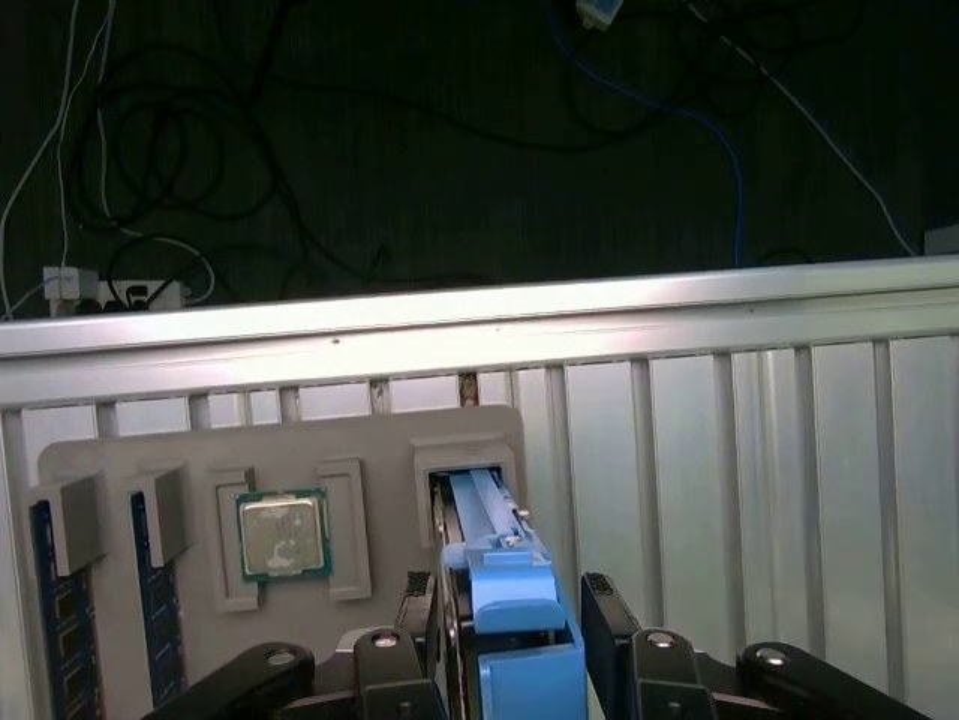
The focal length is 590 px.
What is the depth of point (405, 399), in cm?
26.7
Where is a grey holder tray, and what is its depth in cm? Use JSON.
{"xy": [382, 435], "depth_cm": 26.0}
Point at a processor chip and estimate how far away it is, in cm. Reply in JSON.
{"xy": [282, 534], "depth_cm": 24.6}
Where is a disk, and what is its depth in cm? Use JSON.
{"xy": [502, 593], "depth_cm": 12.4}
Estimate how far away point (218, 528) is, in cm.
24.7
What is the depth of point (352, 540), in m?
0.252
